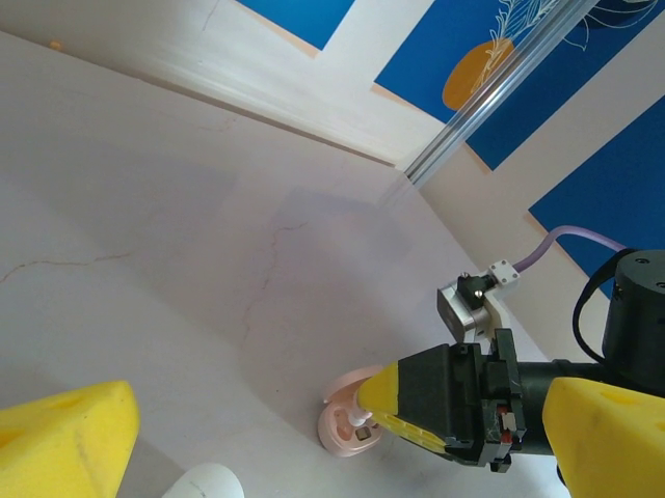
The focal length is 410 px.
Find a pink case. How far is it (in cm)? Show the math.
Location: (345, 440)
Opposite edges: (350, 372), (350, 455)
Size in the image = 455 - 372 = 83 px
Real size ~ 5.8 cm
Distance from the camera = focal length * real size / size in the image = 410 * 5.8 / 83 = 28.7 cm
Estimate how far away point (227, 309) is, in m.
0.331
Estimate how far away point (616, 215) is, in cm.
68.5
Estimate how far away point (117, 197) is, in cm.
34.1
